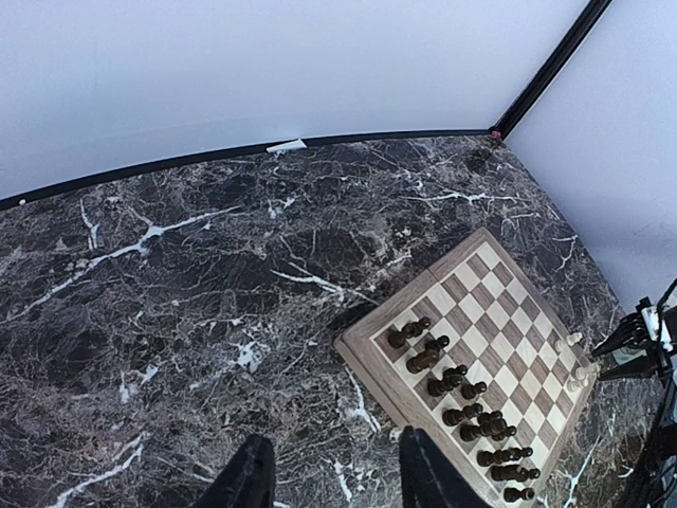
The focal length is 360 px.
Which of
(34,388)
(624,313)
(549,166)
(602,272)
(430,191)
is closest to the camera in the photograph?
(34,388)

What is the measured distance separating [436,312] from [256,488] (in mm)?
334

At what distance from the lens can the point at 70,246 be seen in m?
0.31

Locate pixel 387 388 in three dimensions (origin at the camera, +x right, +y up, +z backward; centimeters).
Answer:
(5.4, -12.3, -31.6)

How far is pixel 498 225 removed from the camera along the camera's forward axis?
0.56 m

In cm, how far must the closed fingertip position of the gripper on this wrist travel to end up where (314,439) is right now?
23.0

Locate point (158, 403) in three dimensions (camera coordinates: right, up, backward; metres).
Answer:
(-0.145, -0.125, -0.266)

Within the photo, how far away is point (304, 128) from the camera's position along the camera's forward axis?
50.8 cm

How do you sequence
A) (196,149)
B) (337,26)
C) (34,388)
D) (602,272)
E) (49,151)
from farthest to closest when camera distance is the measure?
(602,272) → (196,149) → (337,26) → (49,151) → (34,388)

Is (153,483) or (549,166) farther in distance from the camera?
(549,166)

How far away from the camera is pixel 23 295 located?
263mm

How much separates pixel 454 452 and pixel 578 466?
0.25 meters

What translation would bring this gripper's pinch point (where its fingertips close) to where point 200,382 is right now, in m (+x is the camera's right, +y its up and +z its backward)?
(-0.115, -0.056, -0.197)

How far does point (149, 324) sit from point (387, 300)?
0.23 m

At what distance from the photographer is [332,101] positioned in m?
0.49

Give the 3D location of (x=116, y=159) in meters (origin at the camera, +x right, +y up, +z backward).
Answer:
(-0.256, 0.116, -0.375)

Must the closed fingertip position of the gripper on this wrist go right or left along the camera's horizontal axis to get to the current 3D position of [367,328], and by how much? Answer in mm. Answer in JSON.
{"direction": "right", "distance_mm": 35}

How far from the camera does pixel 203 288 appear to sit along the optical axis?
0.34 m

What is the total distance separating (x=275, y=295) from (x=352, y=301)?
0.08 metres

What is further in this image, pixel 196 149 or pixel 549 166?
pixel 549 166

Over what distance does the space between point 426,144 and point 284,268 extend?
15.06 inches

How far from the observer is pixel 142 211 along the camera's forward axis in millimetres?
358

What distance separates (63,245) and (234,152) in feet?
0.79

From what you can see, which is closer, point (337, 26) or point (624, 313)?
point (337, 26)

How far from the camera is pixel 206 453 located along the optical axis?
10.17 inches

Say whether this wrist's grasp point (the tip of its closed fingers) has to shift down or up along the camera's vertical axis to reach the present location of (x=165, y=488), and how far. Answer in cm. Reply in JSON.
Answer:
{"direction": "down", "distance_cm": 13.3}

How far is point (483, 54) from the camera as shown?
0.54 meters
